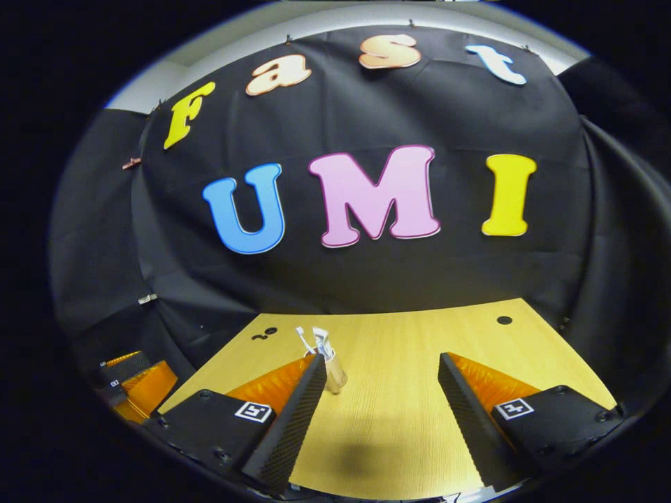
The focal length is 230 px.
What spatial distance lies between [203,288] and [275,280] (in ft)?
1.25

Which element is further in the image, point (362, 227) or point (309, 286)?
point (309, 286)

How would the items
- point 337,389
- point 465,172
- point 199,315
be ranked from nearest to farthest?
point 337,389
point 465,172
point 199,315

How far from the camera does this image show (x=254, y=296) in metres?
0.88

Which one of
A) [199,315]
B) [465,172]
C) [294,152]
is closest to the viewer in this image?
[465,172]

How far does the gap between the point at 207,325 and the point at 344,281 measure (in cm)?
71.6

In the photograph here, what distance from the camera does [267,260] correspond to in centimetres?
76.7

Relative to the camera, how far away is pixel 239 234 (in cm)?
73.0

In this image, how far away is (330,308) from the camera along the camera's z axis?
33.01 inches

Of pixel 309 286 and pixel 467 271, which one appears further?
pixel 309 286

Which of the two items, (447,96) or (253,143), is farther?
(253,143)

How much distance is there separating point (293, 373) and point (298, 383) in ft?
0.04

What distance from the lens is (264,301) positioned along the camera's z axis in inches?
35.46

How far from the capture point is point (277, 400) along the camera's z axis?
3.35 inches

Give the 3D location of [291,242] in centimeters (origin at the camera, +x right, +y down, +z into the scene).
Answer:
(-14.2, -3.2, 71.4)

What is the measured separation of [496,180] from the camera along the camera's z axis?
501 millimetres

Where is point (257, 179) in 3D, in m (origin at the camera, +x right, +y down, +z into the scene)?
(-0.250, -0.251, 0.639)

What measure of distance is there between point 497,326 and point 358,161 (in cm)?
69.2

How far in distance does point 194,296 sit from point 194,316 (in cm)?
11.0

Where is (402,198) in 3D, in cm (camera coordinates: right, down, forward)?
(18.4, -16.9, 59.1)

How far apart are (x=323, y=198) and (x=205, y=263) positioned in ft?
1.95

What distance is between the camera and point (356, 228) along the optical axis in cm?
65.2

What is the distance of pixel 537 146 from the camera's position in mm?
409
